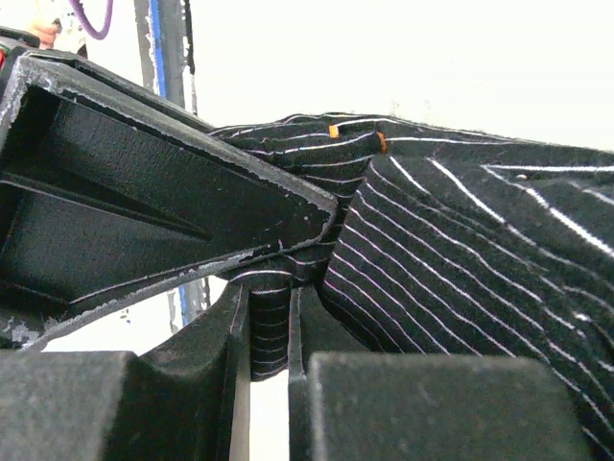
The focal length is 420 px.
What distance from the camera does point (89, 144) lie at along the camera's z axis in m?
0.10

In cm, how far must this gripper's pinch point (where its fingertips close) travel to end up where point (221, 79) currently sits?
12.3

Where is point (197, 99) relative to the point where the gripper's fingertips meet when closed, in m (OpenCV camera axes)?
(-0.057, -0.099, 0.105)

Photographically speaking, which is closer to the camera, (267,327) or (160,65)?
(267,327)

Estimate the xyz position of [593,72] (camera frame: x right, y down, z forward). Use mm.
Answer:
(50, -27, 73)

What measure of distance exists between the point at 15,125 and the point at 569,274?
109 mm

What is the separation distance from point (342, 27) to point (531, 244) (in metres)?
0.09

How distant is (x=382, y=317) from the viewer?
0.342 ft

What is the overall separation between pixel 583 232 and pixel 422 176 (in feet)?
0.11

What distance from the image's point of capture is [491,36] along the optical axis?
8.7 centimetres

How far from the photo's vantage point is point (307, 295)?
116 mm

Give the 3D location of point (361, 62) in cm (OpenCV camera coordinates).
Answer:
(1.6, -4.9, 12.3)

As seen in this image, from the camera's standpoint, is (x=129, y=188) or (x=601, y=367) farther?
(x=129, y=188)

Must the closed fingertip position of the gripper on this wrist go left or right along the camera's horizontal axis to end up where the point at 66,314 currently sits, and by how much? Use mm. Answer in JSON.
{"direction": "left", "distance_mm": 54}

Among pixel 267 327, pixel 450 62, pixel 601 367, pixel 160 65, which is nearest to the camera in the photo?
pixel 601 367

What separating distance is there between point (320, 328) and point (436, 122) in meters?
0.06

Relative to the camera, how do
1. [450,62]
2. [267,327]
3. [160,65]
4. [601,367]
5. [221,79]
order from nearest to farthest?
[601,367]
[450,62]
[267,327]
[221,79]
[160,65]

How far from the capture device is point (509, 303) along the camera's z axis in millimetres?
80

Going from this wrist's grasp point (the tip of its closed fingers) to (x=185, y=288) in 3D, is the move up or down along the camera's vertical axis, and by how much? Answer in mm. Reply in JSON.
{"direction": "down", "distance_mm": 32}

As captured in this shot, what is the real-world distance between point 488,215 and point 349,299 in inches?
1.72

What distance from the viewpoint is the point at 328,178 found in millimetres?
117

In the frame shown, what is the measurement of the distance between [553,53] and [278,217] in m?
0.07

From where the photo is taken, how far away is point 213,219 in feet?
0.38

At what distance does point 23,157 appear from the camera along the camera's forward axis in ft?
0.30

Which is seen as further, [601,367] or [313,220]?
[313,220]

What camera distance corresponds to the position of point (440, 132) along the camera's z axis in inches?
3.88

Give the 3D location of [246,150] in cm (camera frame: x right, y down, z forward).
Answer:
(-1.8, -2.4, 12.2)
